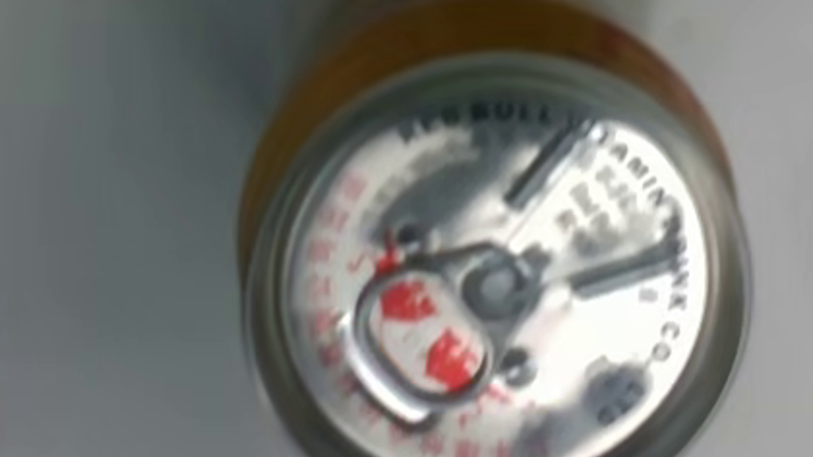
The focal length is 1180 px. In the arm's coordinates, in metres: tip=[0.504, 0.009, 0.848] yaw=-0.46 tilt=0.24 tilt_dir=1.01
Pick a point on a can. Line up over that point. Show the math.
Can: at (494, 272)
Going straight down, the gripper lands at: (458, 310)
Offset right in the picture ≈ 0.004 m
Offset up in the picture ≈ 0.005 m
Picture right, in the arm's axes = (cos(yaw), sin(yaw)) = (cos(-0.46), sin(-0.46)) = (0.896, -0.444)
Picture up, in the arm's axes = (-sin(yaw), cos(yaw)) = (0.444, 0.896)
Move = offset right × picture right + offset up × picture up = 0.004 × (0.896, -0.444) + 0.005 × (0.444, 0.896) = (0.006, 0.003) m
New position = tip + move = (0.504, 0.009) + (0.006, 0.003) = (0.510, 0.012) m
Distance to move = √(0.006² + 0.003²) = 0.007 m
Lined up to begin with (within 0.02 m)? 0.007 < 0.02, so yes
